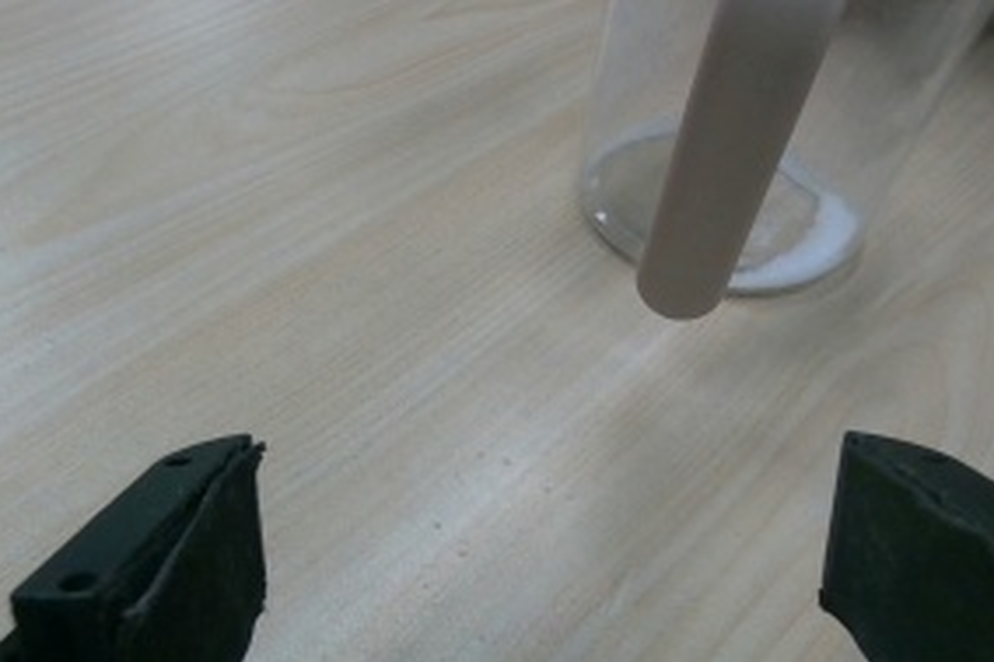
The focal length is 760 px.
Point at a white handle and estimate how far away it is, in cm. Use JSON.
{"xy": [747, 50], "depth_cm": 11.7}
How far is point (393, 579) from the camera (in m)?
0.14
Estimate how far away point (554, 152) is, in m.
0.23
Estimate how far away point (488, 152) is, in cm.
22.4
